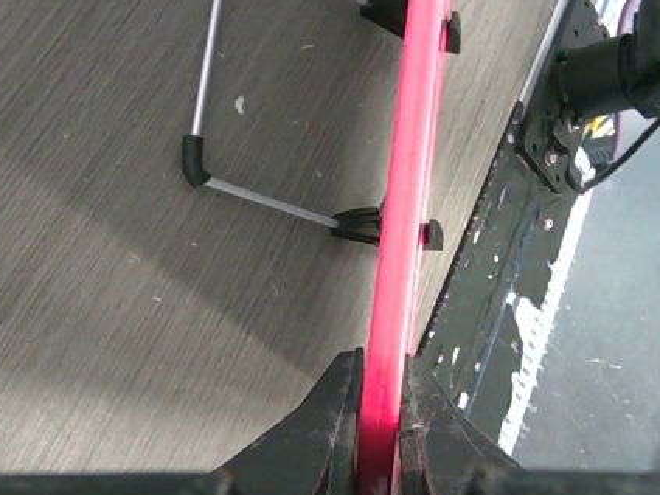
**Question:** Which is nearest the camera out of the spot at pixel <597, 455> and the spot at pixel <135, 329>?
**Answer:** The spot at pixel <135, 329>

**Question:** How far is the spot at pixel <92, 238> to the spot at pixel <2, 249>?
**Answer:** 3.8 cm

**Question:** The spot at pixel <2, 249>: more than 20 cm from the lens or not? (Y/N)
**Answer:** Y

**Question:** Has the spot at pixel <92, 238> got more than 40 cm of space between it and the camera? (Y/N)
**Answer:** N

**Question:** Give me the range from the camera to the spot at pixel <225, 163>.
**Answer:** 36.9 cm

